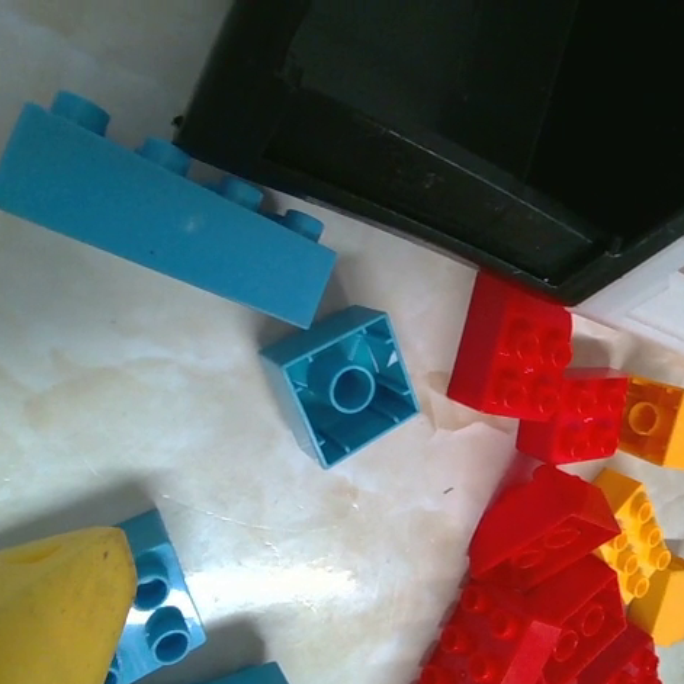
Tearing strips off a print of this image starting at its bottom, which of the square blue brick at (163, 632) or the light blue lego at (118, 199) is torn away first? the square blue brick
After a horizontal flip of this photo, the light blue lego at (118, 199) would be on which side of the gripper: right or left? right
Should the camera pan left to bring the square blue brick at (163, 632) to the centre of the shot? yes
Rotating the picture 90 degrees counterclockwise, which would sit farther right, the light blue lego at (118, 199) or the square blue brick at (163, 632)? the square blue brick
